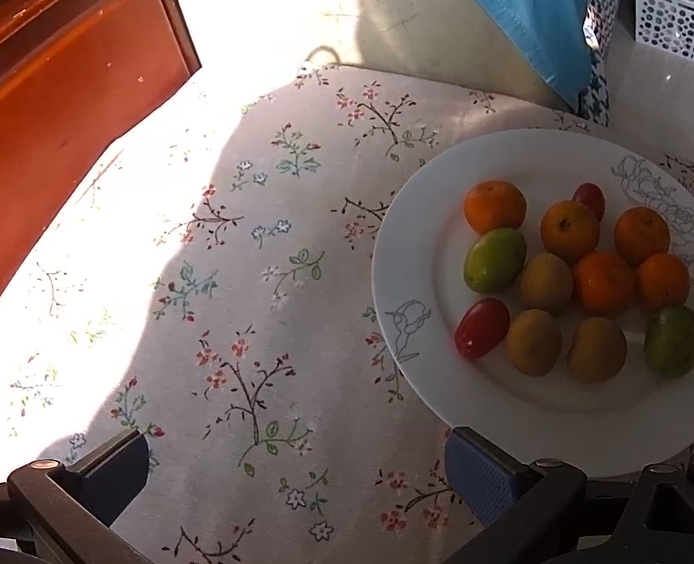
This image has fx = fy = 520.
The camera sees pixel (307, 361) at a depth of 0.251 m.
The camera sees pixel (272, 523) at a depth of 0.207 m.
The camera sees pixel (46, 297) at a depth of 0.299 m.
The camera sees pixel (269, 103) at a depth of 0.368 m.
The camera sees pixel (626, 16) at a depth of 0.979 m.
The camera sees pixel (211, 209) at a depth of 0.318 m.
